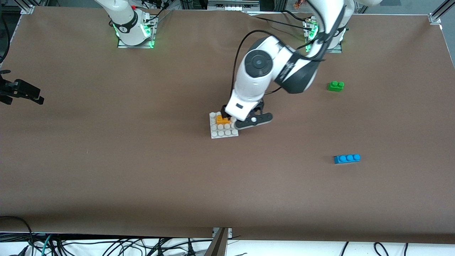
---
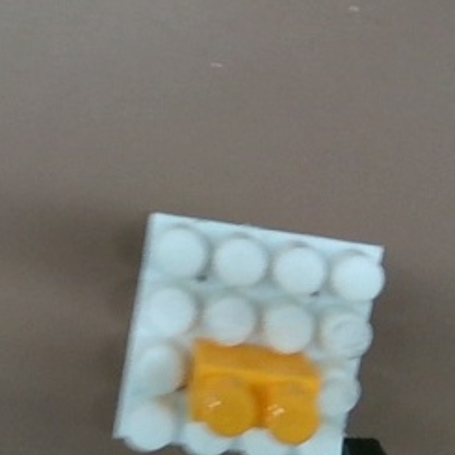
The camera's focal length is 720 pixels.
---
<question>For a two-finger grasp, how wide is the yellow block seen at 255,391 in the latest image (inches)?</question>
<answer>2.4in.</answer>
